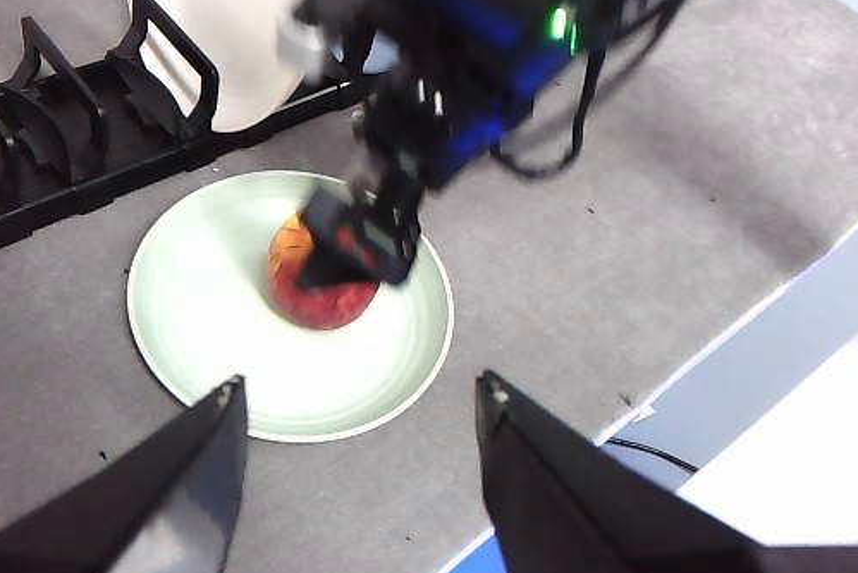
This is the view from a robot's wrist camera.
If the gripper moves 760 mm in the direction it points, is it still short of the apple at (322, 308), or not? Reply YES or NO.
NO
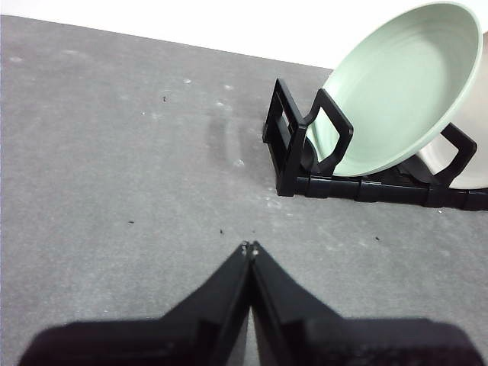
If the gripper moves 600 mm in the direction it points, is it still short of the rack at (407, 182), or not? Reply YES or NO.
NO
